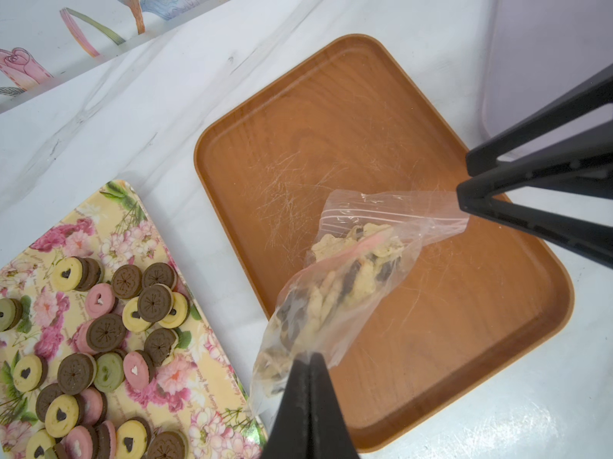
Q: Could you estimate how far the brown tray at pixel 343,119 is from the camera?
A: I'd say 252 mm.
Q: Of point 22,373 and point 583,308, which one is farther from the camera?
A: Point 22,373 lies farther out.
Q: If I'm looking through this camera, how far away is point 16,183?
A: Roughly 307 mm.
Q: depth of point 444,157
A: 232 mm.
